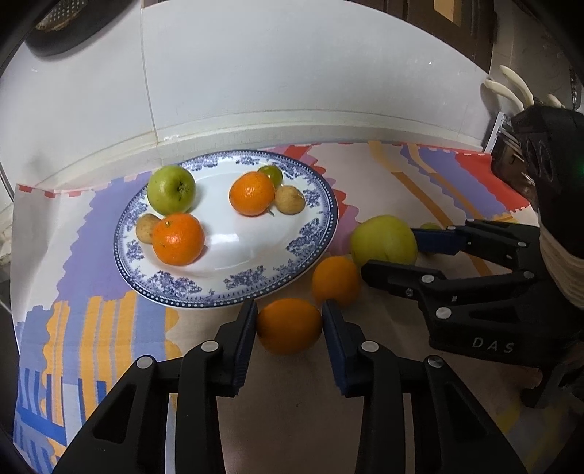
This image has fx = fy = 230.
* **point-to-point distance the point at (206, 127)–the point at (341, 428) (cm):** 34
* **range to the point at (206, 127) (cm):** 25
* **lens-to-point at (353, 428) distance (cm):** 9
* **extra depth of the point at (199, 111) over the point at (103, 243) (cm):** 6
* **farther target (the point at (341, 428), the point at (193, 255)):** point at (193, 255)
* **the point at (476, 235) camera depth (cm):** 12
